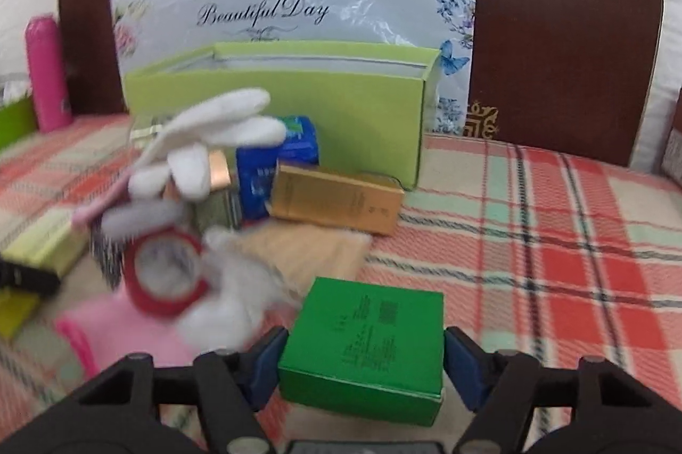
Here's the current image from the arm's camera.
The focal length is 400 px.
What is the true length of the gold box @ (x=335, y=204), not its size in pixels? (in cm)

8

What is the Euclidean distance between the gold box @ (x=335, y=204) and the blue pack @ (x=277, y=164)? (in cm)

4

Tell me how wide the green box @ (x=367, y=345) is. (in cm)

5

How far does the camera sit from the gold box @ (x=335, y=204)? (in cm)

24

More than 1.9 cm wide: is that true of the gold box @ (x=335, y=204)?

Yes

